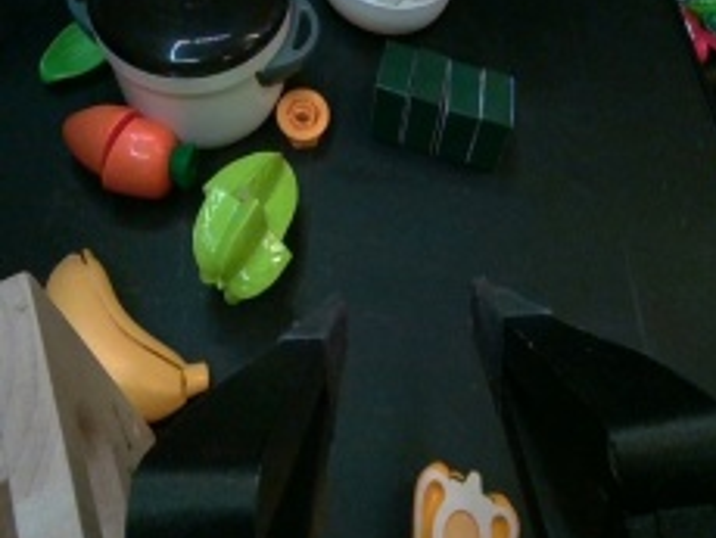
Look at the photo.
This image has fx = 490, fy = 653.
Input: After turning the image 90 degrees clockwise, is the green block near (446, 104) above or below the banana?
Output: below
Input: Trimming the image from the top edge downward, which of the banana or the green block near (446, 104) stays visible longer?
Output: the banana
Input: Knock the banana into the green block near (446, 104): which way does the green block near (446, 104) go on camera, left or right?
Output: right
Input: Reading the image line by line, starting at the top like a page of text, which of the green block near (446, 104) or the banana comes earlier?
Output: the green block
